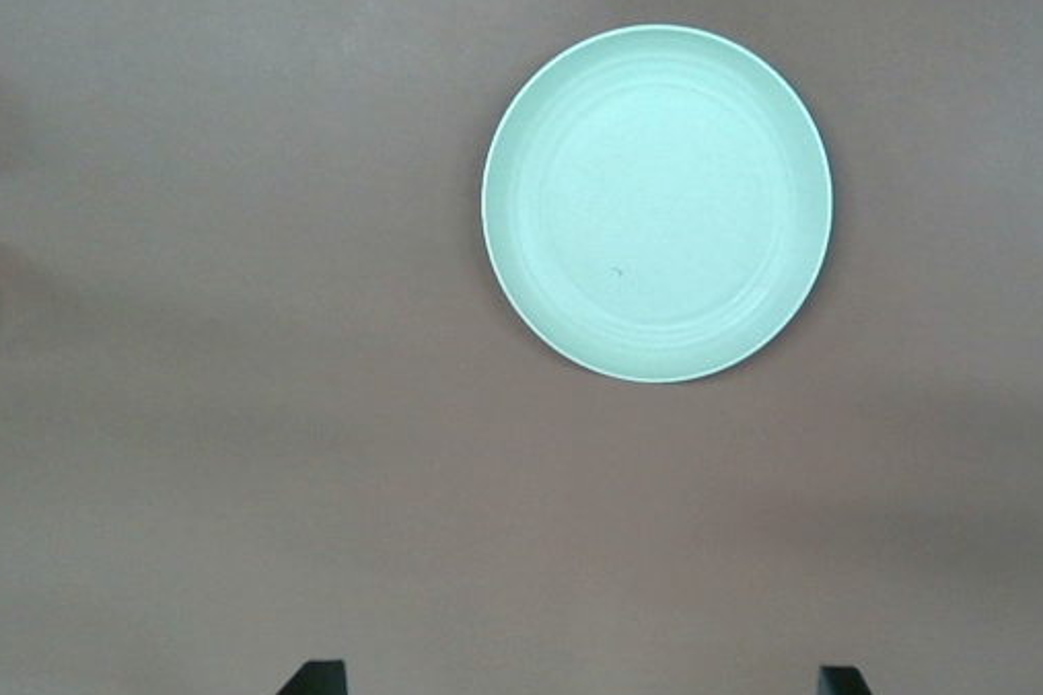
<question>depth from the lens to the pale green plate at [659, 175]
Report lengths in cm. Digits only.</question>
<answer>53</answer>
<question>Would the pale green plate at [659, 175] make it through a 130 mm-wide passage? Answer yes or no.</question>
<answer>No.</answer>
